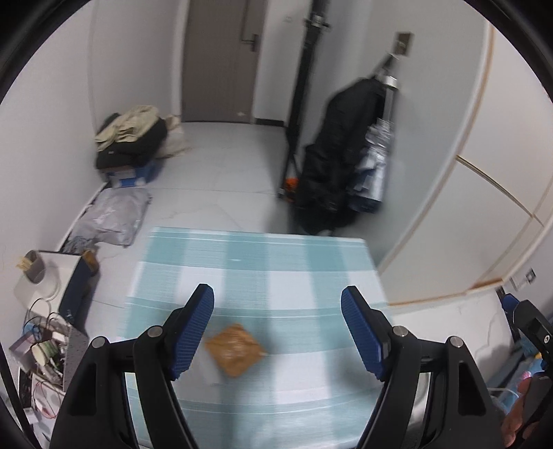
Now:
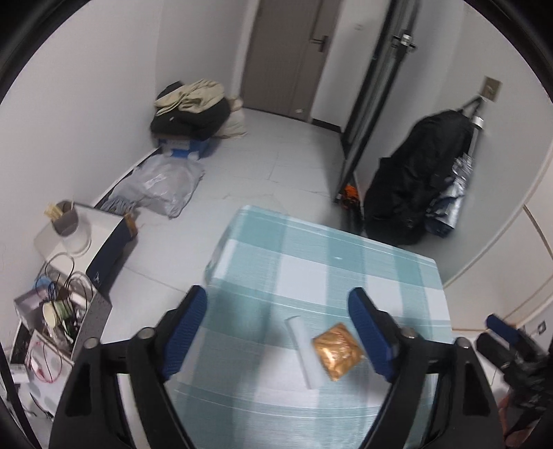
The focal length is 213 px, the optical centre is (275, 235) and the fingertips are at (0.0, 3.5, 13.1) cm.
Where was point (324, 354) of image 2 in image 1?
[218, 353]
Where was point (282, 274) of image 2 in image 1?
[181, 284]
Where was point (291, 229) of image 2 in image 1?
[192, 241]
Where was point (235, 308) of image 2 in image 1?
[142, 320]
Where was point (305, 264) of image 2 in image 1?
[202, 272]
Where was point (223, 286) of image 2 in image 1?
[134, 302]
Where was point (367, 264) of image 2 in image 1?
[270, 260]
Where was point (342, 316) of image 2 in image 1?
[239, 315]
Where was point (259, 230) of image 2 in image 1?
[163, 249]
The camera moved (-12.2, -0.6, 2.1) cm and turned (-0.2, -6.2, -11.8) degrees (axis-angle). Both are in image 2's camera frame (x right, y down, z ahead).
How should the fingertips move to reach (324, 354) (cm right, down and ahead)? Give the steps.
Same point in image 1: (218, 353)
Lens distortion: too large to triangulate
Depth ≈ 19.8 cm
Right of the camera ≈ 5.2 cm
Down from the camera ≈ 12.7 cm
From the fingertips = (right, down, depth) - fingertips = (5.2, 12.7, 19.8) - (0.0, 3.5, 13.1) = (5.2, 9.2, 6.7) cm
Would the fingertips close on that exact spot? no
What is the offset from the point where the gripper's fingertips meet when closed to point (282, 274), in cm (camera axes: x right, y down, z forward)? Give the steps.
Same point in image 1: (181, 284)
Lens distortion: too large to triangulate
Depth ≈ 26.5 cm
Right of the camera = (x - centre x) * depth / focal length = (282 - 275) * 26.5 / 213 = 0.9 cm
Down from the camera = (y - centre y) * depth / focal length = (274 - 235) * 26.5 / 213 = 4.9 cm
From the fingertips = (right, down, depth) - fingertips = (0.9, 4.9, 26.5) - (0.0, 3.5, 13.1) = (0.9, 1.4, 13.4) cm
Would the fingertips close on that exact spot? no
